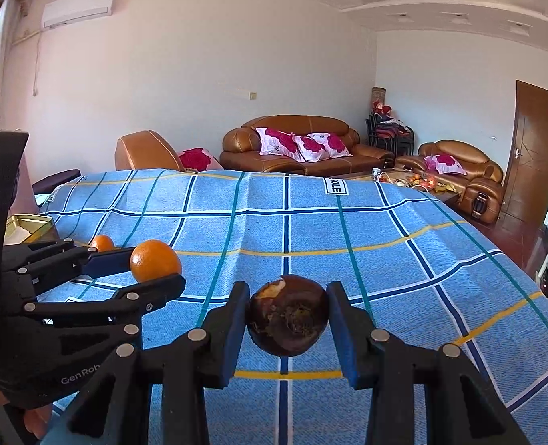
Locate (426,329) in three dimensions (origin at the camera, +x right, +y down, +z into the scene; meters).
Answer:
(0.132, 0.094, 0.169)

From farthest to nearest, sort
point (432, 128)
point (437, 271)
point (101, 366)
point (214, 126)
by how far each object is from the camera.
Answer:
point (432, 128), point (214, 126), point (437, 271), point (101, 366)

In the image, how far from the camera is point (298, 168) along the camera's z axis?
225.0 cm

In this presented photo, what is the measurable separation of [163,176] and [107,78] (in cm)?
233.5

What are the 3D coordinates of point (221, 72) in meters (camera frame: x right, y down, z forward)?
(-0.600, -1.676, 2.341)

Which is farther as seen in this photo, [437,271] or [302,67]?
[302,67]

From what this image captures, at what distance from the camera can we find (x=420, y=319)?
0.181 m

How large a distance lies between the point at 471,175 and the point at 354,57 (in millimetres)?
2599

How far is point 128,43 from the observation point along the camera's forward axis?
162.1 centimetres

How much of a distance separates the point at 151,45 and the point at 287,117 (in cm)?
182.2

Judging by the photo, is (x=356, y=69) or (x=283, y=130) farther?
(x=356, y=69)

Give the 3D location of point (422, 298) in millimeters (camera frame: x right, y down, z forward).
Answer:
(143, 74, 199)

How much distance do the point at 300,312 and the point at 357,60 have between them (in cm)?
440.7

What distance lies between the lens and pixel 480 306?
15.1 centimetres

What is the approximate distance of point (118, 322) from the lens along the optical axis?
9.8cm

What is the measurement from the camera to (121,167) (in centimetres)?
142.6

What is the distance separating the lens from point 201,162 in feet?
6.348

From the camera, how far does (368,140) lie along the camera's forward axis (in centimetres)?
379.1

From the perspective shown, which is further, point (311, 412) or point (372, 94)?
point (372, 94)

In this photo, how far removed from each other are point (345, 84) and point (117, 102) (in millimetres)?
3213

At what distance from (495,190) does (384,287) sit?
9.977ft

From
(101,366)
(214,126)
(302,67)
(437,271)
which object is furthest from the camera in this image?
(302,67)

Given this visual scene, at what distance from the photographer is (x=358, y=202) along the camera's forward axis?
0.355 metres
